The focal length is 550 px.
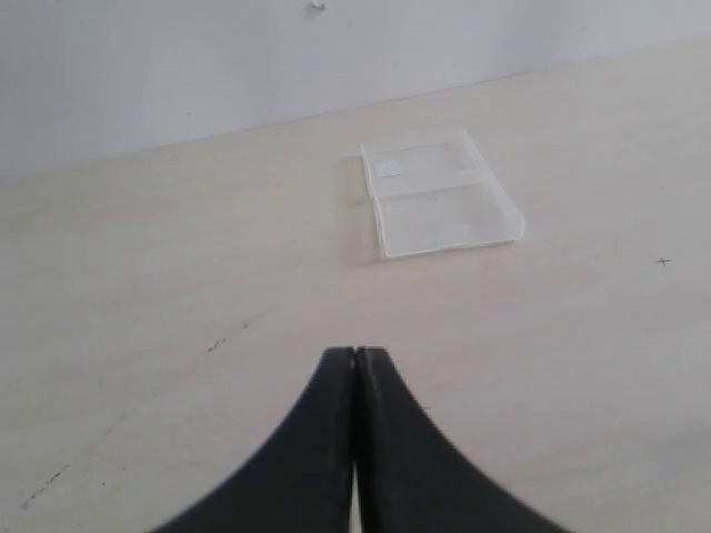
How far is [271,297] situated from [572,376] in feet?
0.698

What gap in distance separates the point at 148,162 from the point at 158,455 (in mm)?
399

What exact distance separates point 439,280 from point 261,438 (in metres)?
0.169

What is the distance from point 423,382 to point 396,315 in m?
0.061

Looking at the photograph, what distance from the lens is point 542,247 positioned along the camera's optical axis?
42.0cm

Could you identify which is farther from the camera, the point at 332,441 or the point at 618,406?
the point at 618,406

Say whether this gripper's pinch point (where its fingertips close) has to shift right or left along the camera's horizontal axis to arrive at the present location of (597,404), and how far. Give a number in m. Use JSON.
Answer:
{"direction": "right", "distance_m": 0.132}

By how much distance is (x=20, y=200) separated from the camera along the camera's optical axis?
0.587 metres

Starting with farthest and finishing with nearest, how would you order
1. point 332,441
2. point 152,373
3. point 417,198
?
1. point 417,198
2. point 152,373
3. point 332,441

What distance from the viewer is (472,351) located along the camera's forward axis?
0.345 meters

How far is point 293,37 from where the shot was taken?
1.994 ft

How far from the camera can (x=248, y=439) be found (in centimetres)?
31.3

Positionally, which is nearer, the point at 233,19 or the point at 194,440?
the point at 194,440

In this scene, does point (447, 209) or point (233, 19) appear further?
point (233, 19)

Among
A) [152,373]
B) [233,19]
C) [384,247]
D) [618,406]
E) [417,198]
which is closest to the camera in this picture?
[618,406]

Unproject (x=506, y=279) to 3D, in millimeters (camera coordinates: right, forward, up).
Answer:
(110, 396, -27)

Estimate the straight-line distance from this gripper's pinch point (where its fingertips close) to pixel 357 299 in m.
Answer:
0.278

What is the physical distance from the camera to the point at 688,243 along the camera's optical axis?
40.4 cm

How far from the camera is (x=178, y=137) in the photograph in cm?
64.4

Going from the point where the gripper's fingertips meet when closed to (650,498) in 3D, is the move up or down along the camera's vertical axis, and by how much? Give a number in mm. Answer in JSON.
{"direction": "down", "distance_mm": 89}

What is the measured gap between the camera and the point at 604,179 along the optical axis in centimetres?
48.7

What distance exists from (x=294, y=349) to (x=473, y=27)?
18.72 inches

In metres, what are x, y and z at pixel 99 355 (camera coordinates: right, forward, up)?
(-0.176, 0.382, -0.079)

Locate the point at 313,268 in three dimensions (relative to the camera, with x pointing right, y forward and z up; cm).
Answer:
(-3.2, 43.3, -2.1)

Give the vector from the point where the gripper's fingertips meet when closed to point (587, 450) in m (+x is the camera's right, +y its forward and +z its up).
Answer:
(0.118, 0.164, -0.075)

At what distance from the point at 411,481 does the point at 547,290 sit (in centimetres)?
33.7

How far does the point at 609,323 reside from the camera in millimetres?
350
